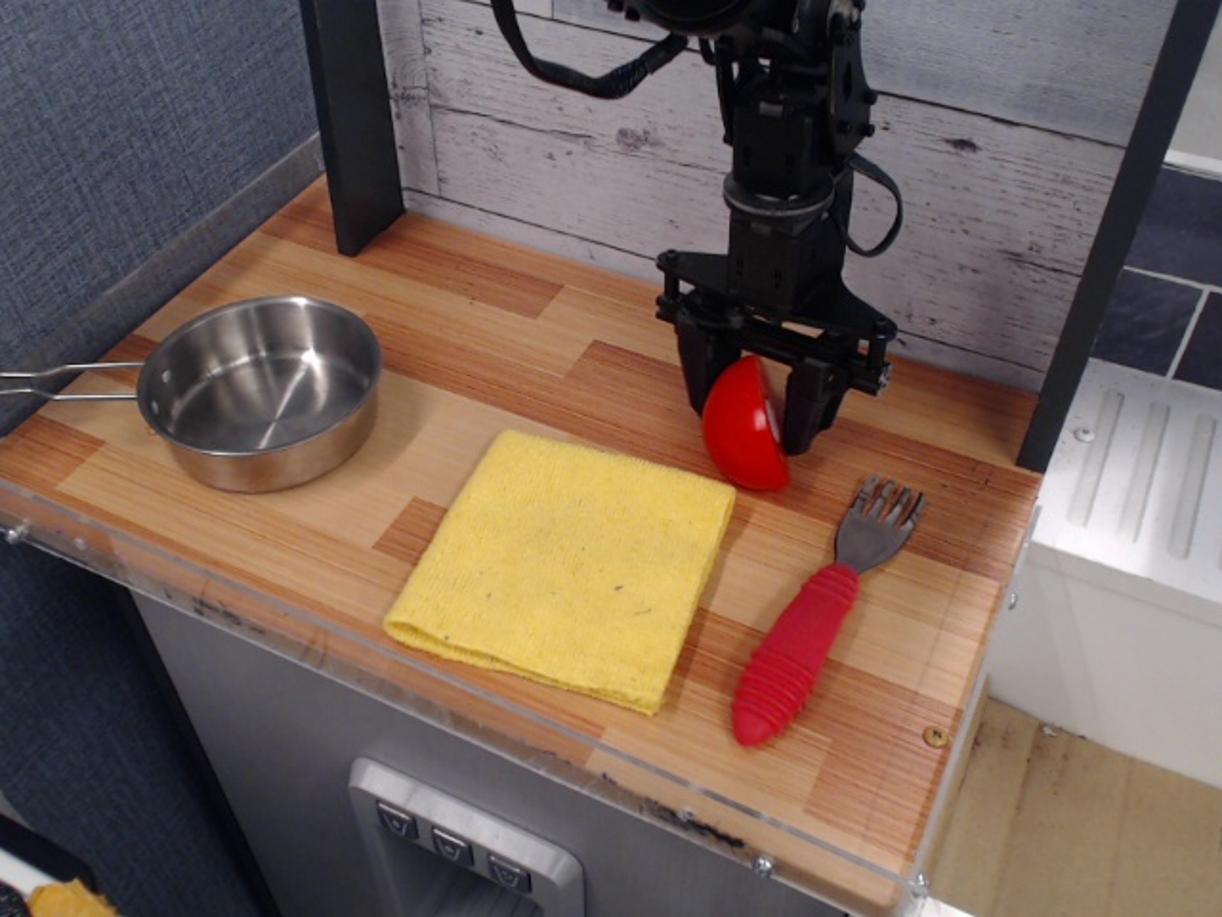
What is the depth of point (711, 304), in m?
0.470
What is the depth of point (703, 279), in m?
0.459
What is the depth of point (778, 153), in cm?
40.3
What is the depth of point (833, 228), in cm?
44.4
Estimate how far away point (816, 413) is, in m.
0.455
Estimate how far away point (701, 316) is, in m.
0.467
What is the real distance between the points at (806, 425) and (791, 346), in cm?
3.2
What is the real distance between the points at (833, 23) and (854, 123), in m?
0.049
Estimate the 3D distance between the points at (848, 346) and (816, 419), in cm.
3.1
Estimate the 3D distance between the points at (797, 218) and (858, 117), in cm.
4.2
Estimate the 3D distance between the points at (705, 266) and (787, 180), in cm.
6.7
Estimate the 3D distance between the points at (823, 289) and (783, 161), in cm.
6.5
